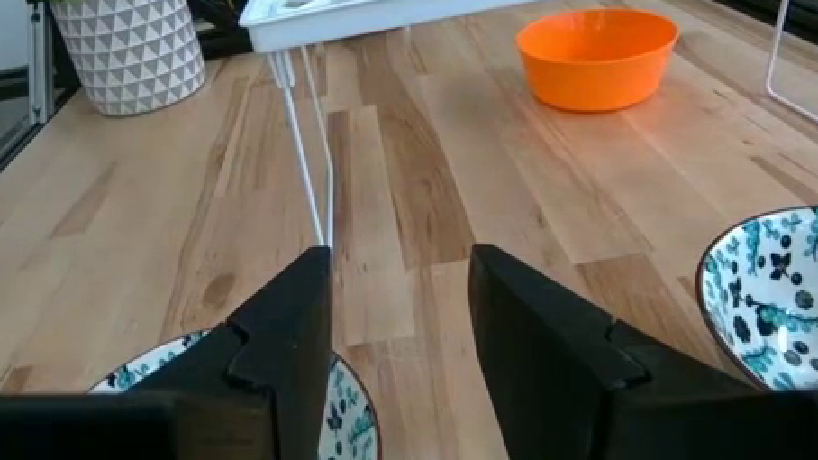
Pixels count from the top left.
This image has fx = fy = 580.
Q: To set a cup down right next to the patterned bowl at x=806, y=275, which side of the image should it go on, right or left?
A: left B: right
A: B
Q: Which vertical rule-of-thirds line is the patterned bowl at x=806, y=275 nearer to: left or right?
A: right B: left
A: A
